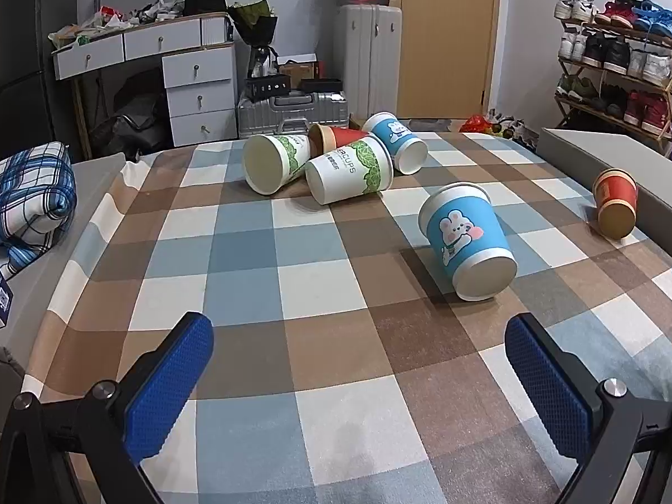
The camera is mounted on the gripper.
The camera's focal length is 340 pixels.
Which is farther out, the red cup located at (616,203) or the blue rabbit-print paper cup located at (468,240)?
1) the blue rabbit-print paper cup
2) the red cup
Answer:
2
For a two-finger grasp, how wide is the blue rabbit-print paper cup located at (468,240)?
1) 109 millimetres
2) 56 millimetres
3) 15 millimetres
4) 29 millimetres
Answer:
2
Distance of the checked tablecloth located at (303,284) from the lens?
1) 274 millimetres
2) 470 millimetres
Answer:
1
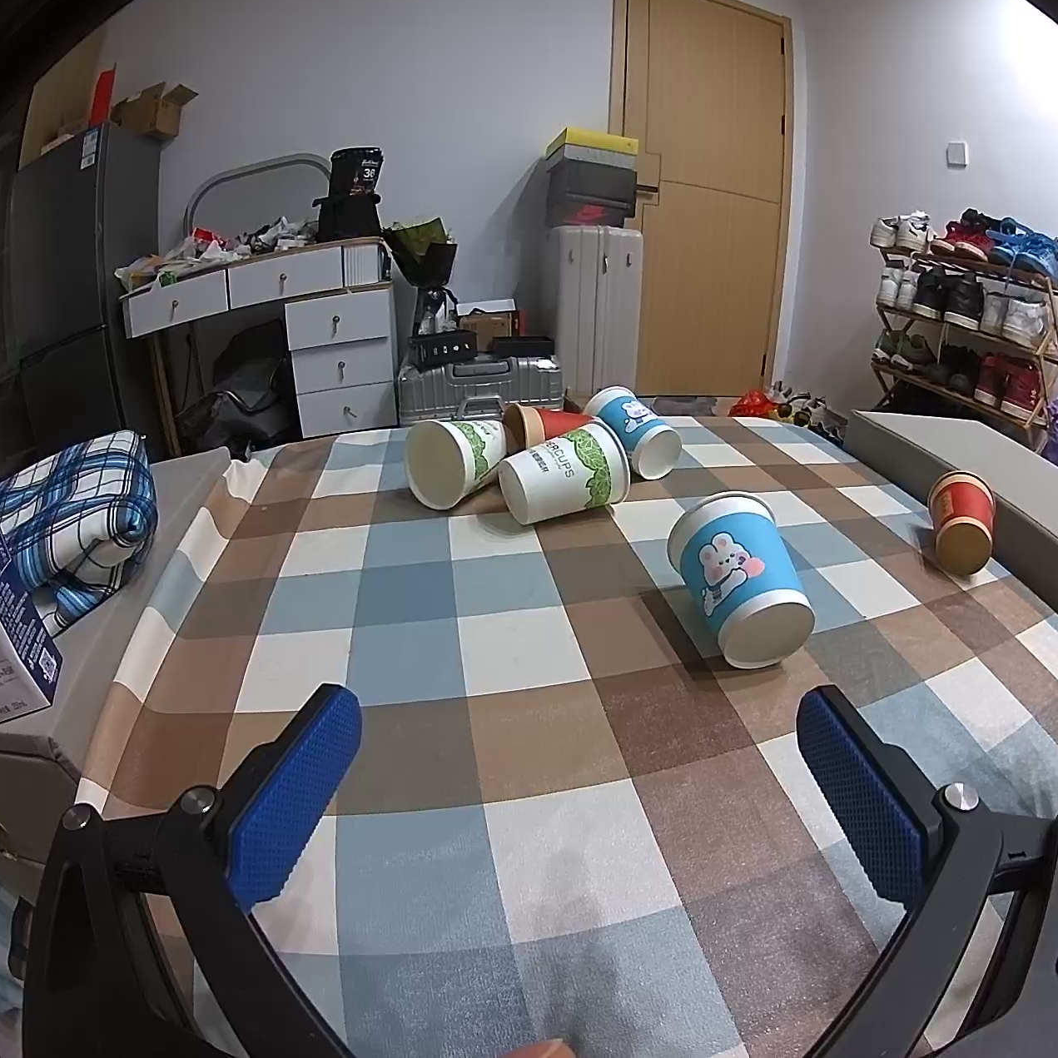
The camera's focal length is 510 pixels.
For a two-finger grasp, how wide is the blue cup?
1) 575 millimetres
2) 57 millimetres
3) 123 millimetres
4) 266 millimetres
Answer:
2
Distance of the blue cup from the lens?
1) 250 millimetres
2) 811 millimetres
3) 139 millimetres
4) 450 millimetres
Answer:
1
